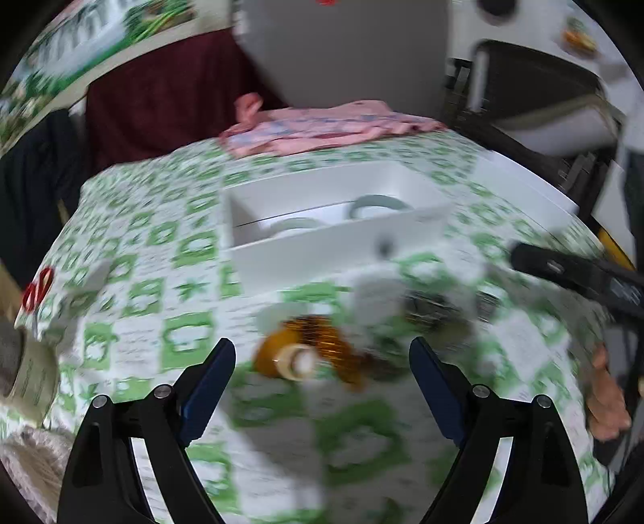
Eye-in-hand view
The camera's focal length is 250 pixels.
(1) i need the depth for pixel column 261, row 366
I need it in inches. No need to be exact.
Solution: approximately 5 inches
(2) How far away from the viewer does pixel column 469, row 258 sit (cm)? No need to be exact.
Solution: approximately 20 centimeters
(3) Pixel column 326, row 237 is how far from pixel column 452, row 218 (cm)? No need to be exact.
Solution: approximately 16 centimeters
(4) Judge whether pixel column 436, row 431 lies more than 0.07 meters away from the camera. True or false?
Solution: true
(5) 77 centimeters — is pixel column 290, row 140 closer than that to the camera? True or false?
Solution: true
